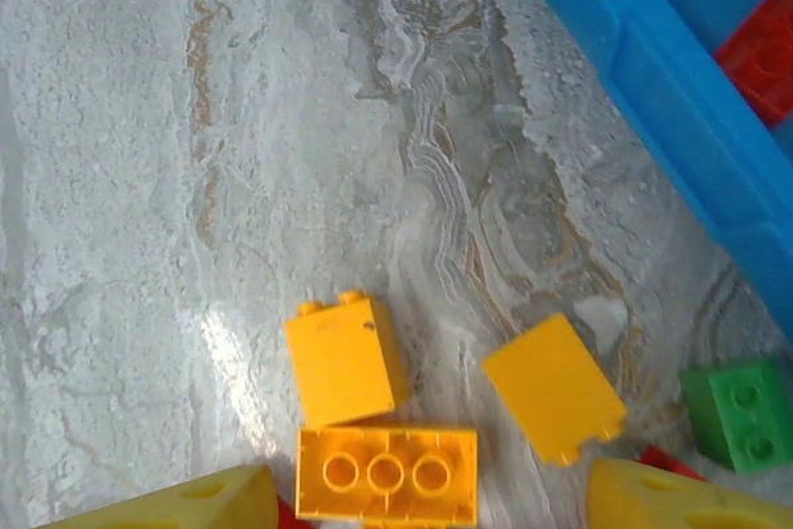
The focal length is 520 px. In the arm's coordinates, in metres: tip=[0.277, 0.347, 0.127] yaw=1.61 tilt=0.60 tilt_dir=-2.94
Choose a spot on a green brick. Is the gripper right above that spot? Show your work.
Green brick: pixel (740, 412)
Where the gripper would land: (458, 429)
Offset right in the image ~ 0.088 m
Offset up in the image ~ 0.005 m
Image right, in the arm's axes = (cos(yaw), sin(yaw)) = (cos(1.61), sin(1.61)) = (-0.039, 0.999)
Image up, in the arm's axes = (-sin(yaw), cos(yaw)) = (-0.999, -0.039)
Move = offset right * image right + offset up * image up = 0.088 * (-0.039, 0.999) + 0.005 * (-0.999, -0.039) = (-0.008, 0.088) m
Goal = tip + move = (0.277, 0.347) + (-0.008, 0.088) = (0.269, 0.435) m
Distance to move = sqrt((-0.008)**2 + 0.088**2) = 0.088 m
Lined up (within 0.02 m)? 0.088 >= 0.02, so no
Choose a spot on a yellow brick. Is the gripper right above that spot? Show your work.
Yellow brick: pixel (395, 475)
Where the gripper would land: (458, 429)
Offset right in the image ~ -0.023 m
Offset up in the image ~ -0.016 m
Image right, in the arm's axes = (cos(yaw), sin(yaw)) = (cos(1.61), sin(1.61)) = (-0.039, 0.999)
Image up, in the arm's axes = (-sin(yaw), cos(yaw)) = (-0.999, -0.039)
Move = offset right * image right + offset up * image up = -0.023 * (-0.039, 0.999) + (-0.016) * (-0.999, -0.039) = (0.017, -0.022) m
Goal = tip + move = (0.277, 0.347) + (0.017, -0.022) = (0.294, 0.325) m
Distance to move = sqrt(0.017**2 + (-0.022)**2) = 0.028 m
Lined up (within 0.02 m)? 0.028 >= 0.02, so no
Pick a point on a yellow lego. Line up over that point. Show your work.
Yellow lego: pixel (561, 399)
Where the gripper would land: (458, 429)
Offset right in the image ~ 0.033 m
Offset up in the image ~ 0.010 m
Image right, in the arm's axes = (cos(yaw), sin(yaw)) = (cos(1.61), sin(1.61)) = (-0.039, 0.999)
Image up, in the arm's axes = (-sin(yaw), cos(yaw)) = (-0.999, -0.039)
Move = offset right * image right + offset up * image up = 0.033 * (-0.039, 0.999) + 0.010 * (-0.999, -0.039) = (-0.011, 0.033) m
Goal = tip + move = (0.277, 0.347) + (-0.011, 0.033) = (0.266, 0.380) m
Distance to move = sqrt((-0.011)**2 + 0.033**2) = 0.035 m
Lined up before the move (within 0.02 m)? 0.035 >= 0.02, so no
